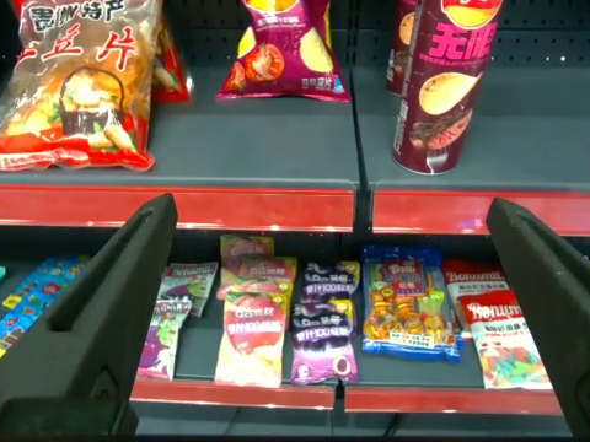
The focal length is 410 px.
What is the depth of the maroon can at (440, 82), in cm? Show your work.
Real size ≈ 6.0 cm
Edge pixels: (406, 77), (477, 89)
Size in the image = √((477 − 406)² + (89 − 77)²) = 72 px
Distance from the camera = focal length × real size ÷ size in the image = 410 × 6.0 ÷ 72 = 34.2 cm
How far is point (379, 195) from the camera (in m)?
0.375
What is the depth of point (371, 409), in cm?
66.2
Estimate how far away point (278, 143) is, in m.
0.436
